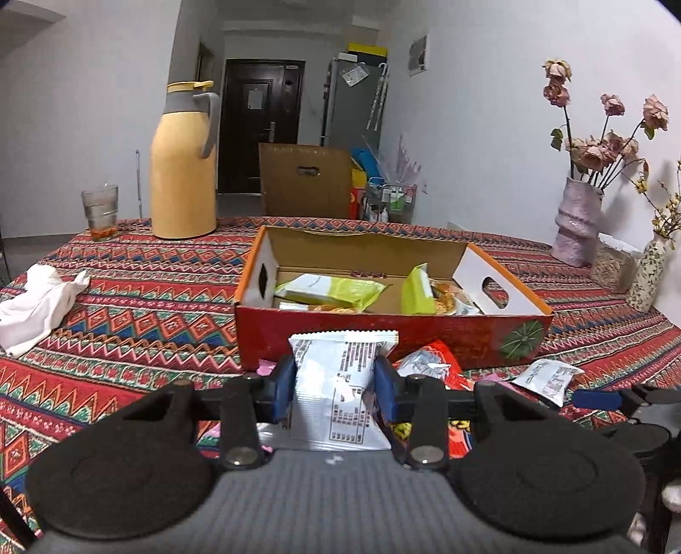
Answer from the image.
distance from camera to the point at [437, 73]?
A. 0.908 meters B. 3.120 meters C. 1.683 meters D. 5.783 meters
C. 1.683 meters
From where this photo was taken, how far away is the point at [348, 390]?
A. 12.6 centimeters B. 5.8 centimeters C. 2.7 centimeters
A. 12.6 centimeters
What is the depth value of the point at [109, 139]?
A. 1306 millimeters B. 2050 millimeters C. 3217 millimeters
B. 2050 millimeters
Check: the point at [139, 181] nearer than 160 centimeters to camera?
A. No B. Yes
A. No
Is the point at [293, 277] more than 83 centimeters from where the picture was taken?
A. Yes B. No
B. No
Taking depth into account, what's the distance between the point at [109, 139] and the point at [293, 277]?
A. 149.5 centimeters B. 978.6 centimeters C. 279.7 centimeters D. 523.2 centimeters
C. 279.7 centimeters
